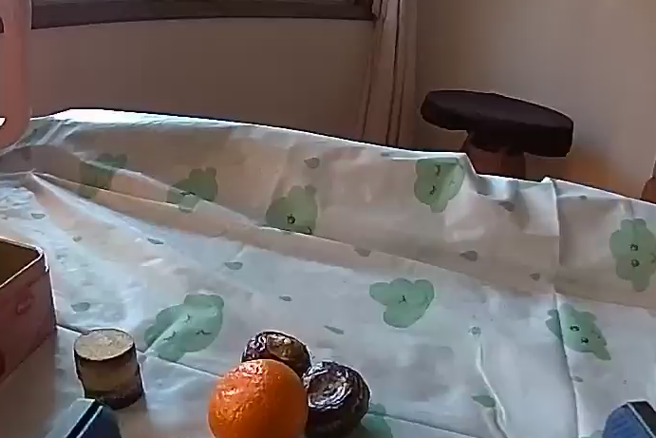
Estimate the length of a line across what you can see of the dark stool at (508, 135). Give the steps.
Physical span ≈ 52.4 cm
Edge pixels: (433, 125), (571, 144)
Span in pixels = √((571 - 433)² + (144 - 125)²) = 139 px
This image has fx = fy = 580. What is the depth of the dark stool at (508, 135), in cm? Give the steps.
Distance = focal length · physical span / span in pixels = 580 · 52.4 / 139 = 218.6 cm
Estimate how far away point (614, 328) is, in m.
0.394
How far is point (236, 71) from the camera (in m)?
1.822
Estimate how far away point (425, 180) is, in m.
0.491
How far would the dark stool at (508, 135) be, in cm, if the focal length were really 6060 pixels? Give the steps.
Distance = focal length · physical span / span in pixels = 6060 · 52.4 / 139 = 2284.5 cm
